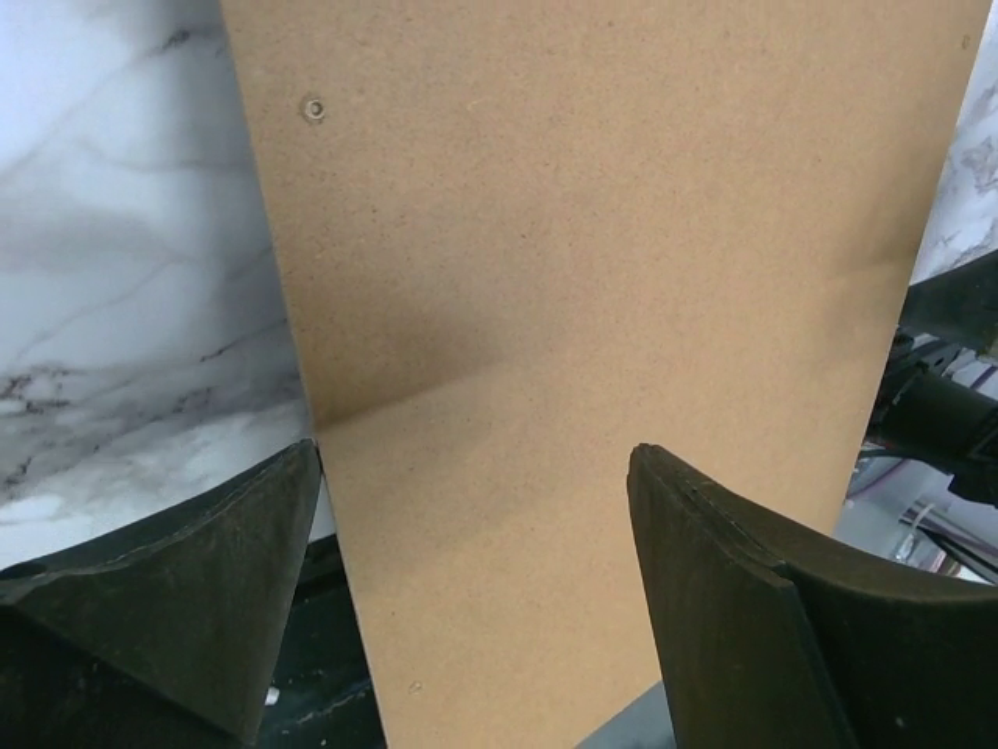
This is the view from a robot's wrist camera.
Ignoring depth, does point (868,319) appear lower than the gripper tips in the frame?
No.
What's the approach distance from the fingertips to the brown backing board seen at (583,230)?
2.6 inches in the pointing direction.
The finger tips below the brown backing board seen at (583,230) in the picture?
Yes.
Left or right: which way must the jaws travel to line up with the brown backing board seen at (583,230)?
Hmm, right.
